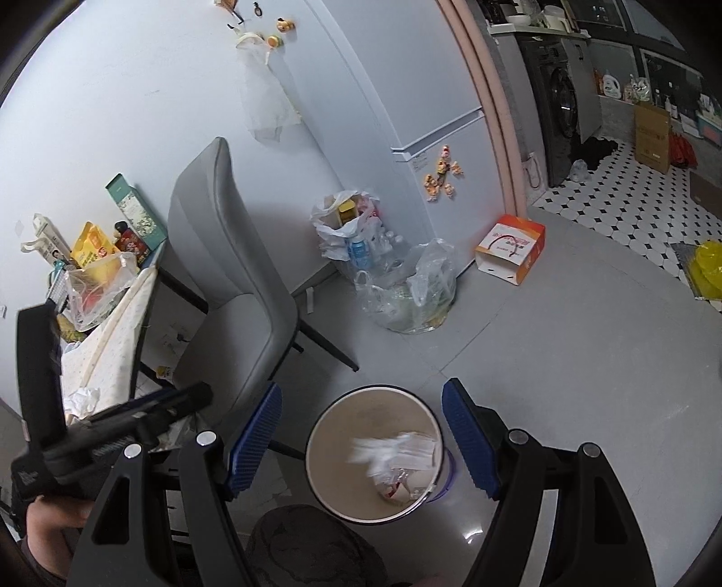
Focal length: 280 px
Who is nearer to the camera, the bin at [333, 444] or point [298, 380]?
bin at [333, 444]
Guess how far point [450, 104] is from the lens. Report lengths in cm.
66.7
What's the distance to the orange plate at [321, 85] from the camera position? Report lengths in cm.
not visible
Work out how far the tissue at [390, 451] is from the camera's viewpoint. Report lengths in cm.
57.6
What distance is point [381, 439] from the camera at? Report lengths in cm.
59.5
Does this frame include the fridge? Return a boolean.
true
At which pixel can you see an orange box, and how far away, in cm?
[512, 248], 89.7 cm
